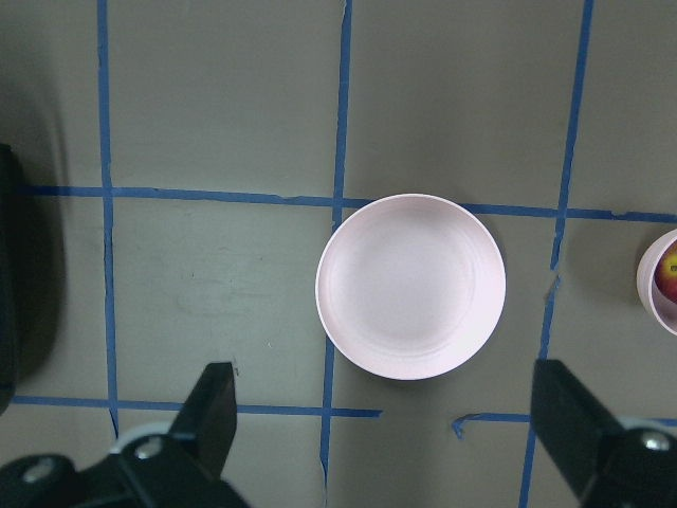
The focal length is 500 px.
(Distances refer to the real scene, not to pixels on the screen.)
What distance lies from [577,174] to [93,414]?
59.2 centimetres

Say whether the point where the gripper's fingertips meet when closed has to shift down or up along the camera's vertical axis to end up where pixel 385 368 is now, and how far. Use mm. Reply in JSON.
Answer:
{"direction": "down", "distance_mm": 87}

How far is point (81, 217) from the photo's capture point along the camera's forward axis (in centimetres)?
51.8

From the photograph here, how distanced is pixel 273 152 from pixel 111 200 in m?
0.176

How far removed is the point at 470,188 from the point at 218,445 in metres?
0.444

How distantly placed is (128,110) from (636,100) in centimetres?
52.2

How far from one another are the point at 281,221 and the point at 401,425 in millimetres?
270

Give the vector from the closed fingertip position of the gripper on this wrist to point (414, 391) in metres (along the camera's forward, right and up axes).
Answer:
(0.402, 0.064, -0.119)

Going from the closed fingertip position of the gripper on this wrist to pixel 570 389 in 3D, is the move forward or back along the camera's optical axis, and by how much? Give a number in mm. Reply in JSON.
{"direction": "back", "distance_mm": 37}

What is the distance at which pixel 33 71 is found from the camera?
0.492 metres

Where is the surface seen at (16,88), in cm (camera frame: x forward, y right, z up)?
(49.4, -33.2, 16.4)

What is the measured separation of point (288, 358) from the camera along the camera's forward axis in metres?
0.551

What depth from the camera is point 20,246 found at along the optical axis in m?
0.521

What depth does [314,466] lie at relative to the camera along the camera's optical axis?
57.4 centimetres

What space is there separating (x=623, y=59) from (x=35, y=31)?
591 millimetres

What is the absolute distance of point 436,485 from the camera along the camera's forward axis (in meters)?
0.582

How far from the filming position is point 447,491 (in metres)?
0.585

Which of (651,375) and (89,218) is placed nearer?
(89,218)

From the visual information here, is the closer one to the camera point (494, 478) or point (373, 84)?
point (373, 84)

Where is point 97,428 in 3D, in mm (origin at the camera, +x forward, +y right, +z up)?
(559, -282, -199)

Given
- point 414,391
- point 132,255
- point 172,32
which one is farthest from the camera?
point 414,391

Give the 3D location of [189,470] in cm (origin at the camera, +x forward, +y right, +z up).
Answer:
(9.1, -2.9, -4.0)

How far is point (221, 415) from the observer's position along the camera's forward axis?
12.9 centimetres

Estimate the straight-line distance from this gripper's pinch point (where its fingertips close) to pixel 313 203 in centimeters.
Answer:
37.7

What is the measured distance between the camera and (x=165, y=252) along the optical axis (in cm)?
52.7

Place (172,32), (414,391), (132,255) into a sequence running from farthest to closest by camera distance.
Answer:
1. (414,391)
2. (132,255)
3. (172,32)

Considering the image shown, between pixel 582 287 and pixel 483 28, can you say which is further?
pixel 582 287
